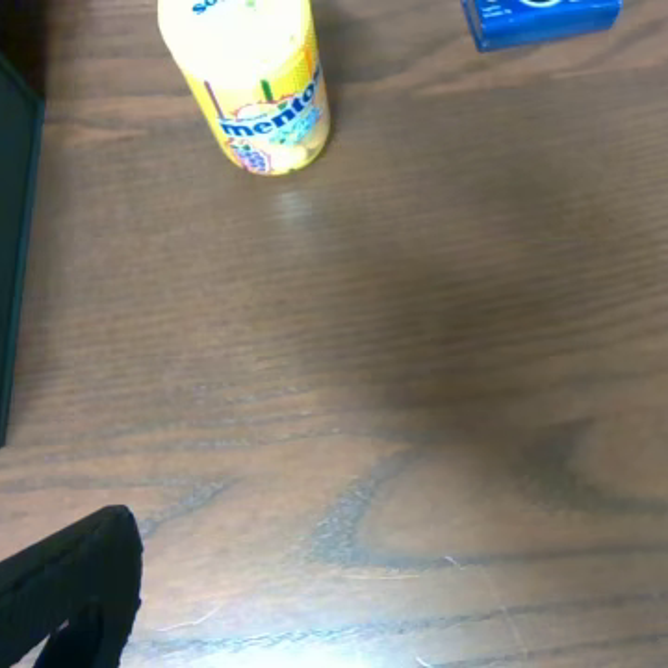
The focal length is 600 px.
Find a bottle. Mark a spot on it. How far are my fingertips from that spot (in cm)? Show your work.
Where the fingertips would meet: pixel (423, 552), depth ~ 9.5 cm
Bottle: pixel (242, 47), depth ~ 21.8 cm
Ahead = object depth - fingertip depth = 21.8 - 9.5 = 12.3 cm
Right of the fingertips ~ -6.6 cm
Down from the fingertips ~ -13.8 cm
Straight-line distance = sqrt(ahead**2 + right**2 + down**2) = sqrt(12.3**2 + (-6.6)**2 + (-13.8)**2) = 19.6 cm
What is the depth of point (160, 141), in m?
0.30
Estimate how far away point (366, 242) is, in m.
0.29
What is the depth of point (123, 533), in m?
0.09
